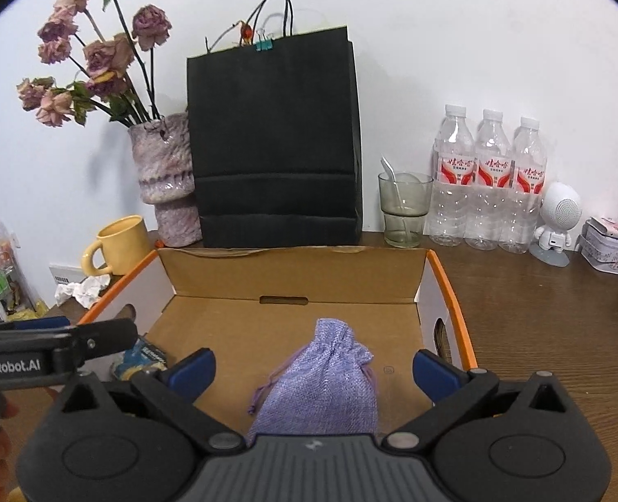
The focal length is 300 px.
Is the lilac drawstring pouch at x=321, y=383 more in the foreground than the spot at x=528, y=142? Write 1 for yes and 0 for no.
1
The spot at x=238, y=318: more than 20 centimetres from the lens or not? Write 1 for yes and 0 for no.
1
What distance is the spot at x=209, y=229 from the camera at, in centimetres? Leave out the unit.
47.7
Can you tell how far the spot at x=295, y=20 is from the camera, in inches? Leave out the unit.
15.7
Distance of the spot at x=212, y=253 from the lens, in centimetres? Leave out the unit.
34.1
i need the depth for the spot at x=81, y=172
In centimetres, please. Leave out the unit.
66.0
